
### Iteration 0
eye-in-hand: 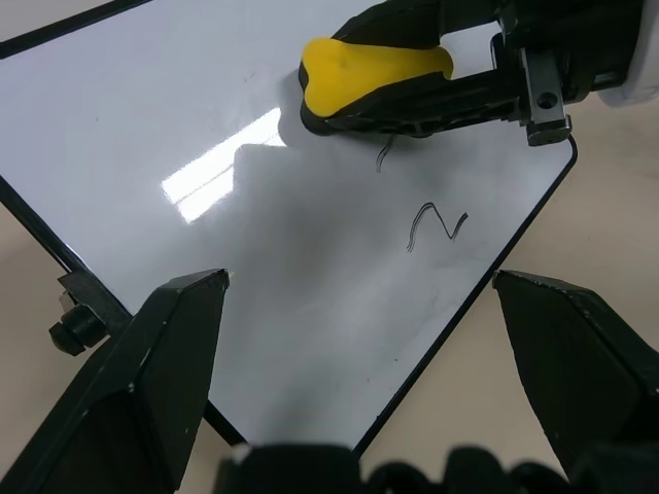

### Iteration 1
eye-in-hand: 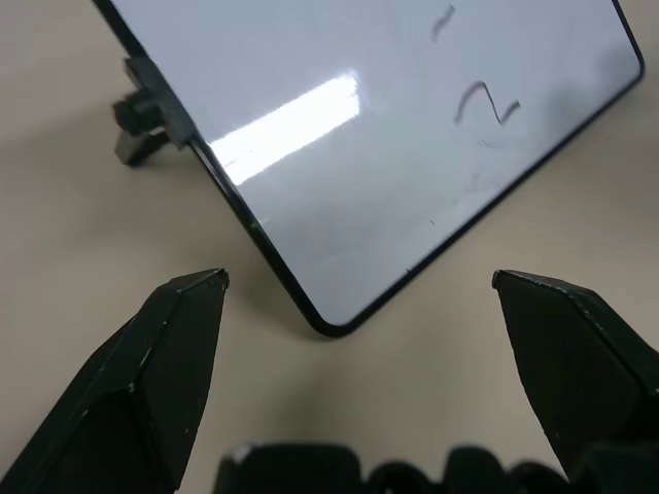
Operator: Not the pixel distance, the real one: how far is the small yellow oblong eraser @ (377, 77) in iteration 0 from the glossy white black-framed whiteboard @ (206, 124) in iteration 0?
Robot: 0.071 m
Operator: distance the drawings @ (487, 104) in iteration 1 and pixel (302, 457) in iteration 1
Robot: 0.193 m
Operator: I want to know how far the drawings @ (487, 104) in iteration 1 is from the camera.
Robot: 0.199 m
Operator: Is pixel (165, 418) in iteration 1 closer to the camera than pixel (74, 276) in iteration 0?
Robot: Yep
